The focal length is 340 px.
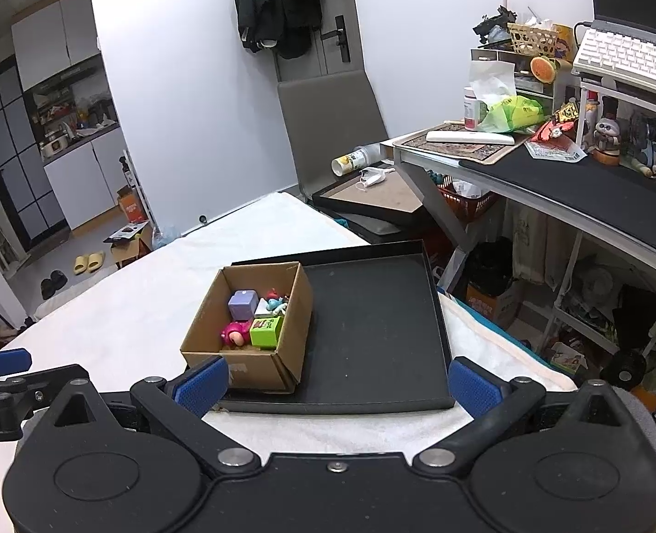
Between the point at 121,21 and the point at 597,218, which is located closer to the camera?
the point at 597,218

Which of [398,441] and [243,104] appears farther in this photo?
[243,104]

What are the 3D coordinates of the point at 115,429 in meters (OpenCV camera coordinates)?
(-0.046, 0.034, 0.057)

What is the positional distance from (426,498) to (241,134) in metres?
2.040

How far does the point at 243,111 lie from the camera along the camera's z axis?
1785 millimetres

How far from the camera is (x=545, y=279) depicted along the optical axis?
73.8 cm

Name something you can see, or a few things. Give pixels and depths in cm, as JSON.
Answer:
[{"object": "cardboard box", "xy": [254, 371], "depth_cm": 44.5}, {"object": "purple cube", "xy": [241, 304], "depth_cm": 58.6}, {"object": "green box", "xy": [264, 331], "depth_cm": 52.7}, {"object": "black tray", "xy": [373, 336], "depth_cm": 55.3}]

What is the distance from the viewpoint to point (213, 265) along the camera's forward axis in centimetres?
81.5

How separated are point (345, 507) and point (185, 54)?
198.6 centimetres

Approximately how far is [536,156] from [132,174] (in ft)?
6.607

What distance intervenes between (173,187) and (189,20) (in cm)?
95.7

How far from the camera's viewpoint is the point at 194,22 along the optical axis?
138.4 cm

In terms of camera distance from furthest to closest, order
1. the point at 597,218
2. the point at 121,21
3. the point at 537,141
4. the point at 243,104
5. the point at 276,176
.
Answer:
the point at 276,176 > the point at 243,104 > the point at 121,21 > the point at 537,141 > the point at 597,218

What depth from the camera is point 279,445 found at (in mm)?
423

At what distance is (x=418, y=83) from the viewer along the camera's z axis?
102.8cm

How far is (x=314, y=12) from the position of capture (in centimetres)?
122.0

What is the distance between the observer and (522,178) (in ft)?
1.435

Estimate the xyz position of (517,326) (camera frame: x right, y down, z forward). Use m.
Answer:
(0.666, 0.206, 1.058)
